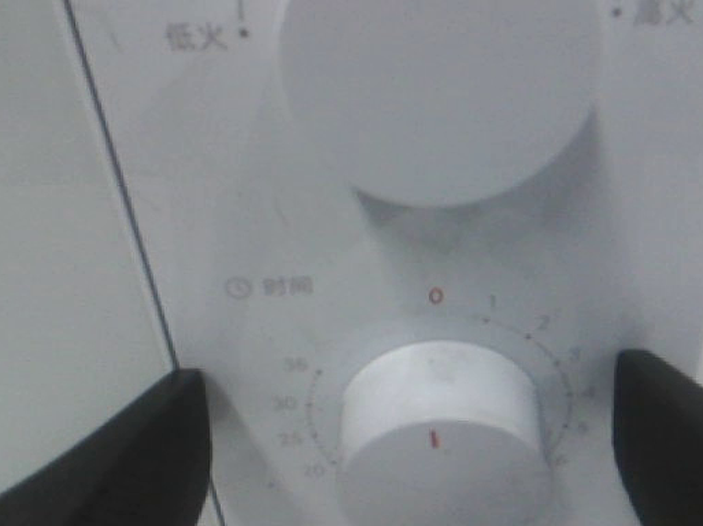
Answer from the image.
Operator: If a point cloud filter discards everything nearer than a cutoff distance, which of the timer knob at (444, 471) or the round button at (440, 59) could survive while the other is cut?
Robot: the timer knob
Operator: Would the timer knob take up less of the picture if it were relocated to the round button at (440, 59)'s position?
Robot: no
